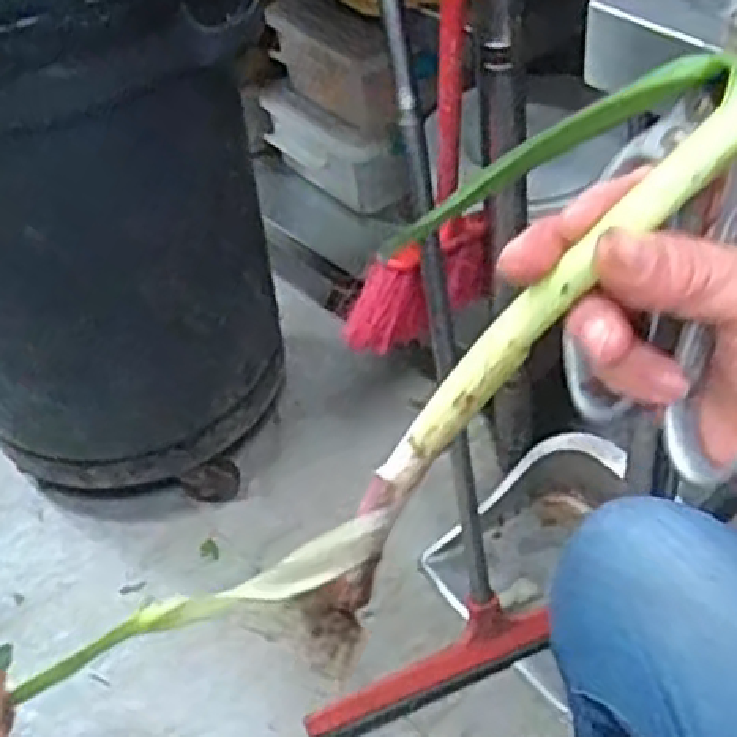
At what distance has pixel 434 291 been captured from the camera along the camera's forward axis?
968 mm

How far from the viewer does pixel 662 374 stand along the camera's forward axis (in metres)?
0.290

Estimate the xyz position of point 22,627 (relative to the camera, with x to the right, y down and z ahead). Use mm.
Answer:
(-417, 313, 1274)

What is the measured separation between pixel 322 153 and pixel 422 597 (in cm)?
64.5

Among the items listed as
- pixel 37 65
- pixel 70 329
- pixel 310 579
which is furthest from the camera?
pixel 70 329

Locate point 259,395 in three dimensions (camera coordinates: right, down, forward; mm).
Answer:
(-143, 35, 1367)

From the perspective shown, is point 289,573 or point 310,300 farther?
point 310,300

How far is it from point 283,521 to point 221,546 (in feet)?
0.279

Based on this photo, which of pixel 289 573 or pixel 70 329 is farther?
pixel 70 329

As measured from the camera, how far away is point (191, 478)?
1.350m

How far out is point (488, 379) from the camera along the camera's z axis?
1.017ft

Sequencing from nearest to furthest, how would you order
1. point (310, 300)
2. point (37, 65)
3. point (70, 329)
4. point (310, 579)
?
point (310, 579) → point (37, 65) → point (70, 329) → point (310, 300)

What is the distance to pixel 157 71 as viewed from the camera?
93.0 cm

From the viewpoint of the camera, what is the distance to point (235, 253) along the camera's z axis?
1182mm

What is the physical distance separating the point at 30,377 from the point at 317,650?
858mm

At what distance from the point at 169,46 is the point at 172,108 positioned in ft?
0.215

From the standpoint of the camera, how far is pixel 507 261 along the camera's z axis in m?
0.285

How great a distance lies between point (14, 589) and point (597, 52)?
104.1 centimetres

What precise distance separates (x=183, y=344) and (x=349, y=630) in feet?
2.711

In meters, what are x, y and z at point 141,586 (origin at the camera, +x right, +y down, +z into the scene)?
(-0.281, 0.271, 1.299)

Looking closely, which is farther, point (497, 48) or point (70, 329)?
point (70, 329)

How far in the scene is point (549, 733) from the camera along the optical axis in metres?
1.121

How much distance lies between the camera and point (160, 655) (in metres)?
1.202
